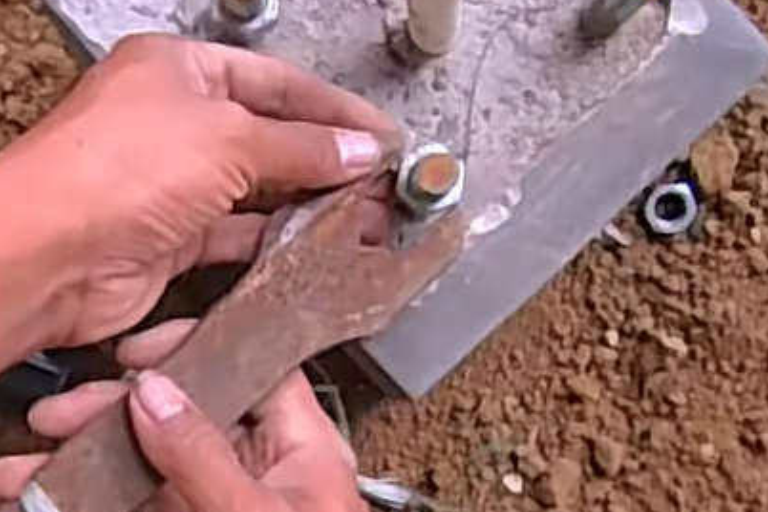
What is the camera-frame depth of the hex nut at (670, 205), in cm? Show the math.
Edge pixels: (641, 209), (698, 209)
True size across the line of sight ≈ 2.8 cm
Size in the image = 698 − 641 = 57 px
Focal length ≈ 1140 px
Distance = focal length × true size / size in the image = 1140 × 2.8 / 57 = 56.0 cm
